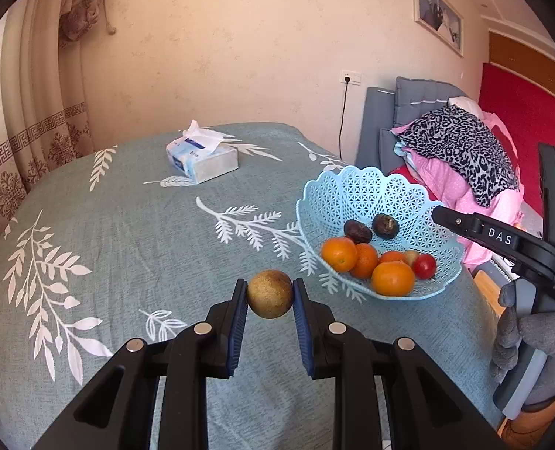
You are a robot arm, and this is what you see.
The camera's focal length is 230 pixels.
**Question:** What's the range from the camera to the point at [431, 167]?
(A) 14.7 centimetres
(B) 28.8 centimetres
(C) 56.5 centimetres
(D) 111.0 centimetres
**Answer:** D

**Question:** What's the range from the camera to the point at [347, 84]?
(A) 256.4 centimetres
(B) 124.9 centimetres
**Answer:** B

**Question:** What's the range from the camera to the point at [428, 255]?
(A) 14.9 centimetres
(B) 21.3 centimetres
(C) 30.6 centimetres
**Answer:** B

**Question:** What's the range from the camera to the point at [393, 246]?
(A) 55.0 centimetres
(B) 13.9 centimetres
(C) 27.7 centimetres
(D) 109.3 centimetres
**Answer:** C

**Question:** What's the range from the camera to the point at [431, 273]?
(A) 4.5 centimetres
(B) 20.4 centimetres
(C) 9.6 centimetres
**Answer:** B

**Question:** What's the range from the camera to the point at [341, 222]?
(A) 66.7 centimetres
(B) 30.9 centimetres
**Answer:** B

